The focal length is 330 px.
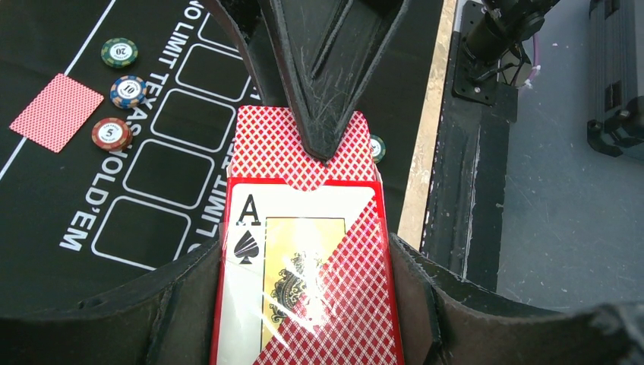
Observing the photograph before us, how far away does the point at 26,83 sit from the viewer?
40.6cm

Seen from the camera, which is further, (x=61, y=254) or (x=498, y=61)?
(x=498, y=61)

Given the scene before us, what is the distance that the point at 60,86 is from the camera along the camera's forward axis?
16.09 inches

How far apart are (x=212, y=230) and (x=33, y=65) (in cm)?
31.5

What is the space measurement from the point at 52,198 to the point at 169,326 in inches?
15.75

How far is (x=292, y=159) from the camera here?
137mm

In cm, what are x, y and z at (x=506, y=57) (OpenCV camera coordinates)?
(28.8, -20.5, 52.0)

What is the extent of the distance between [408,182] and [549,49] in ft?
1.26

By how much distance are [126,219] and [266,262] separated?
0.34 meters

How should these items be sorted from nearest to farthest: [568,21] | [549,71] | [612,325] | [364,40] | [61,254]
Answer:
[612,325], [364,40], [61,254], [549,71], [568,21]

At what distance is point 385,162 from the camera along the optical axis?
46.1 cm

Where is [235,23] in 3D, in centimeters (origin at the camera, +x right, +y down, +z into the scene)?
(-4.8, -8.3, 16.7)

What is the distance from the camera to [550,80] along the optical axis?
551 mm

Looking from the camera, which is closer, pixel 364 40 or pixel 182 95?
pixel 364 40

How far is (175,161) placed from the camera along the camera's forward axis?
410 millimetres

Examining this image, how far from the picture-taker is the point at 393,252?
128mm

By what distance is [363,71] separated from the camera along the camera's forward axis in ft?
0.48

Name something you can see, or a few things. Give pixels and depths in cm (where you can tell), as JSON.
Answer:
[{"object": "card pack", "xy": [304, 289], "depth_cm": 11.4}, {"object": "poker chip", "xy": [377, 148]}]
